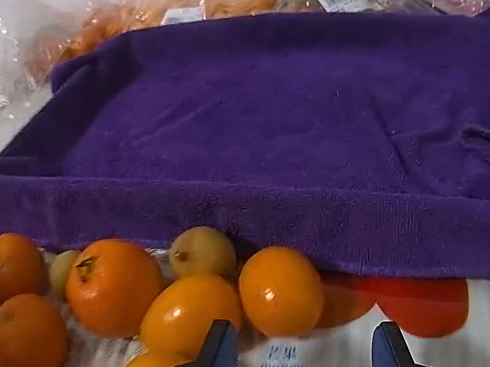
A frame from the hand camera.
<question>Determine whether the small smooth orange fruit @ (x=283, y=296) is narrower than 0.07 m.</question>
<answer>yes</answer>
<question>So how far is the small smooth orange fruit @ (x=283, y=296) from the purple towel @ (x=387, y=144)?</question>
<answer>0.112 m</answer>
<question>Depth-wise, which is further back, the purple towel or the small smooth orange fruit @ (x=283, y=296)?</question>
<answer>the purple towel</answer>
